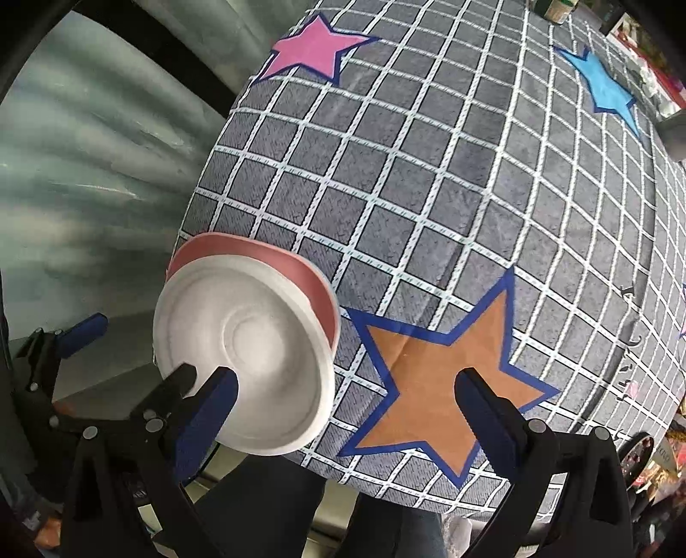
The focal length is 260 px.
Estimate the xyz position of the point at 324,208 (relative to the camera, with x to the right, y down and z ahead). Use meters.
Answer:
(-0.019, -0.085, 0.266)

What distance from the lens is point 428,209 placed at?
0.252m

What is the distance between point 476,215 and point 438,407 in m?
0.213

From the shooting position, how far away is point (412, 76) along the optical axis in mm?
234

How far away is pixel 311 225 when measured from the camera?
26.9cm

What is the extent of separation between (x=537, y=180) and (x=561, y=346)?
201mm

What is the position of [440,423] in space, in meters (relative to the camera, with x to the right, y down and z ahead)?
(0.114, 0.155, 0.266)

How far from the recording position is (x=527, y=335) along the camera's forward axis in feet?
0.800

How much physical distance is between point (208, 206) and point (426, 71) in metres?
0.321

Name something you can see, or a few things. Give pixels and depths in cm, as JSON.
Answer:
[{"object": "orange star", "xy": [433, 386], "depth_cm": 26.4}]

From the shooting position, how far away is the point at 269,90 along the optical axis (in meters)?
0.257

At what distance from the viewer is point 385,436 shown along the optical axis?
27.7 centimetres

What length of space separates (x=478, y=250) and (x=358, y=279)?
13.0 cm

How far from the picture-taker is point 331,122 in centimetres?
25.5

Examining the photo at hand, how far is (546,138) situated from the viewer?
215mm
